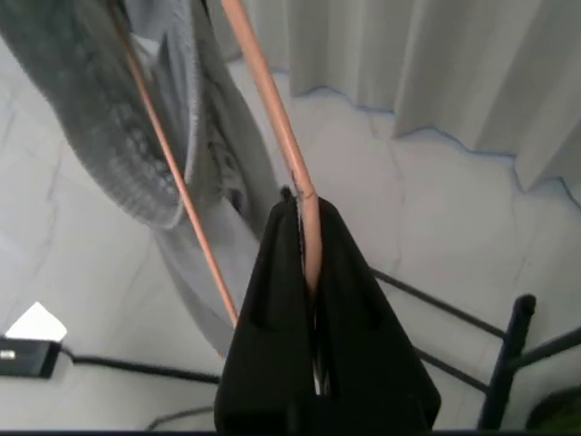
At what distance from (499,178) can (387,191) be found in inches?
13.92

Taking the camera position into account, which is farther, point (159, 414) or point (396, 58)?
point (396, 58)

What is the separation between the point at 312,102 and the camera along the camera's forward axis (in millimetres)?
1467

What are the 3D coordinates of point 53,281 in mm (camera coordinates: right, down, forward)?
(-705, 189, 1110)

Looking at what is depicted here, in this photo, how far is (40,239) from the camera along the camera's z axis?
1186mm

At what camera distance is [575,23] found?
35.48 inches

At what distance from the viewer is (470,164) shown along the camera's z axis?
1.290m

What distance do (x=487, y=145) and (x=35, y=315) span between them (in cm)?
144.7

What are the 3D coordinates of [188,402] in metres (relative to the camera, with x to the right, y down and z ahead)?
(-0.254, 0.455, 0.943)

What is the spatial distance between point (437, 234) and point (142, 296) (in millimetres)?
870

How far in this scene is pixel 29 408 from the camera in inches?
36.63

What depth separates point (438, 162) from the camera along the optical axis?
4.257 feet

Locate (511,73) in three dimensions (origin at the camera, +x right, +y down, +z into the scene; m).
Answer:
(0.571, -0.376, 1.041)

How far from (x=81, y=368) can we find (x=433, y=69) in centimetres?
128.3

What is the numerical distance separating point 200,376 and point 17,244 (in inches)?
29.15

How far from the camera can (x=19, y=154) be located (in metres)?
1.382

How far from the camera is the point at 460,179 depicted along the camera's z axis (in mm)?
1261

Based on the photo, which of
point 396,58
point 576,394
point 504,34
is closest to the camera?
point 576,394

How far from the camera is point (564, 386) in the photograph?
3.101 feet

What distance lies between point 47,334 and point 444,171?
4.186 ft

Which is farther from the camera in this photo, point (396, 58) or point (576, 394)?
point (396, 58)

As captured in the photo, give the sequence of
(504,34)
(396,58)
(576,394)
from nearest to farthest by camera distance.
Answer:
1. (576,394)
2. (504,34)
3. (396,58)

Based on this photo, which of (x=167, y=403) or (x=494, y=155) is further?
(x=494, y=155)
